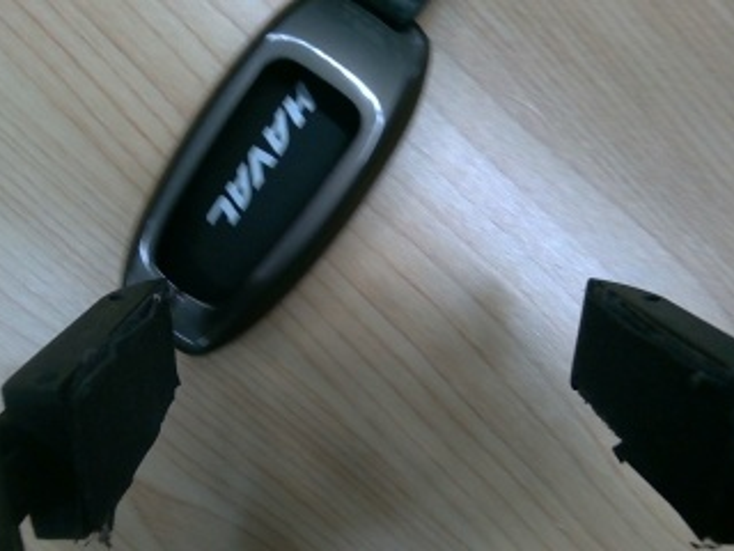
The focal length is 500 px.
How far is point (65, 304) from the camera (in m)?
0.13
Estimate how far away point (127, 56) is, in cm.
12.5
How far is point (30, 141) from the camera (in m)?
0.13
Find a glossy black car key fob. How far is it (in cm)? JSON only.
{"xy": [287, 143], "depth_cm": 11.4}
